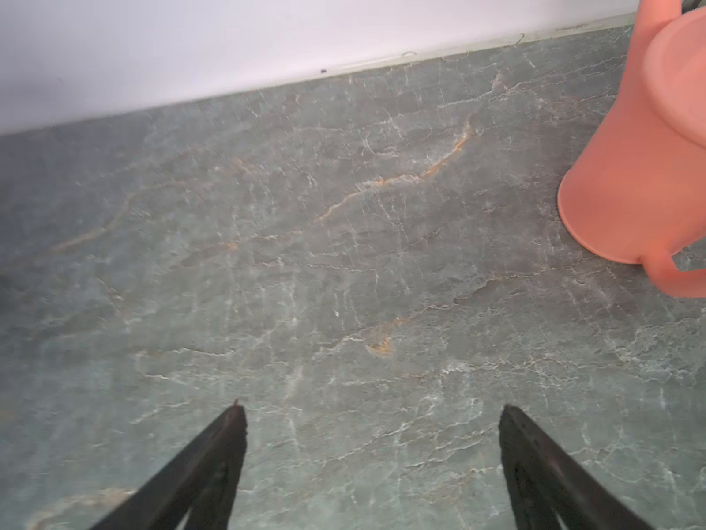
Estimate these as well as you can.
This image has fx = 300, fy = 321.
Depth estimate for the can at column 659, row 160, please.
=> 15.2 cm
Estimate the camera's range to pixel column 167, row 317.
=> 29.5 cm
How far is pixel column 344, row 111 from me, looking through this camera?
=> 33.7 cm
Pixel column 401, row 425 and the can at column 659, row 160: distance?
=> 21.8 cm
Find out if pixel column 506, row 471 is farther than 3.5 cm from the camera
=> yes
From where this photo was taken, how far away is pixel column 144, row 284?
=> 31.6 cm
